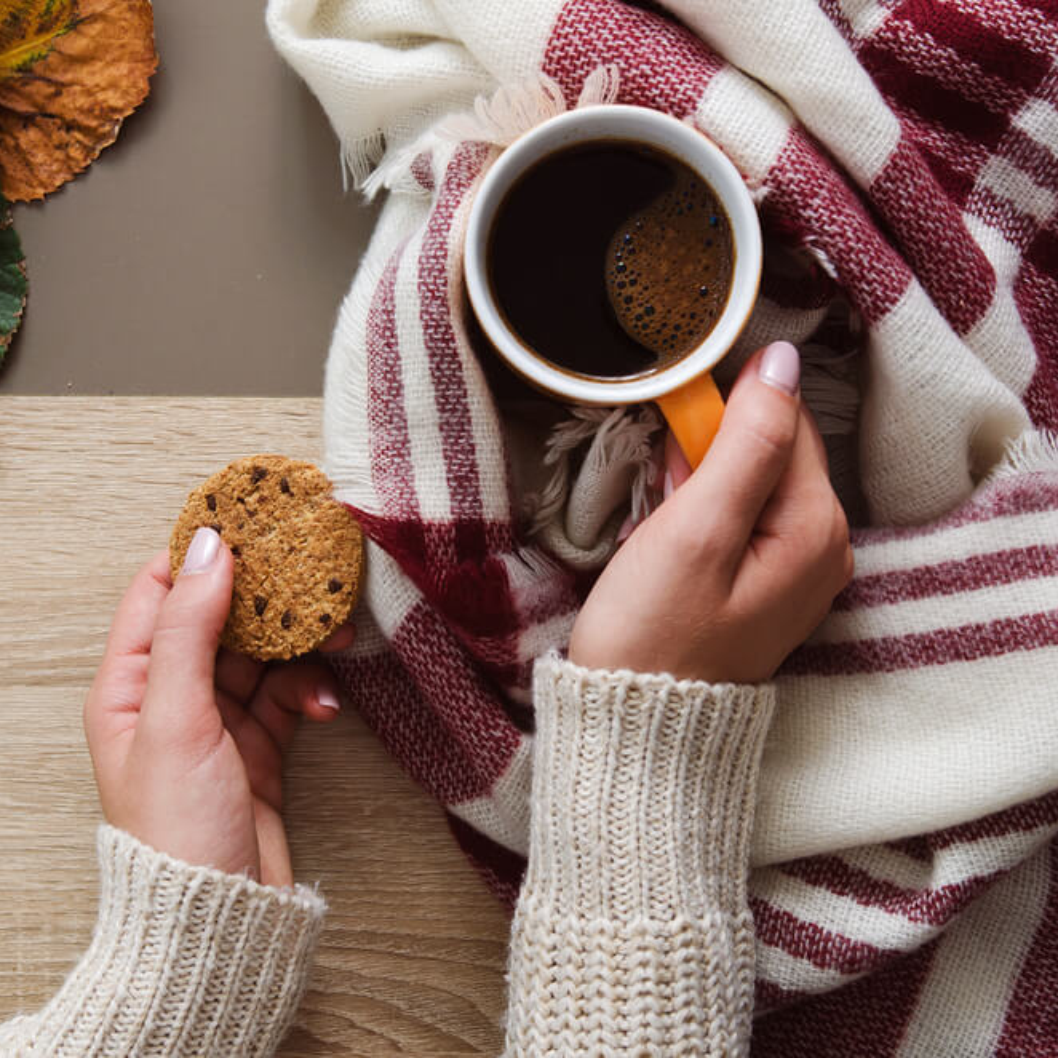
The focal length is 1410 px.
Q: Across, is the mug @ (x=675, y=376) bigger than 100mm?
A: no
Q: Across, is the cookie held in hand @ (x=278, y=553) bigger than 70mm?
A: no
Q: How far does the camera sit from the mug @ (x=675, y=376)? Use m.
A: about 0.375m
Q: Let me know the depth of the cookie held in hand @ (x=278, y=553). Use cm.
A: about 42.5cm
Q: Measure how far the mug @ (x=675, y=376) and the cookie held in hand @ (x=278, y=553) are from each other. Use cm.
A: about 13.2cm
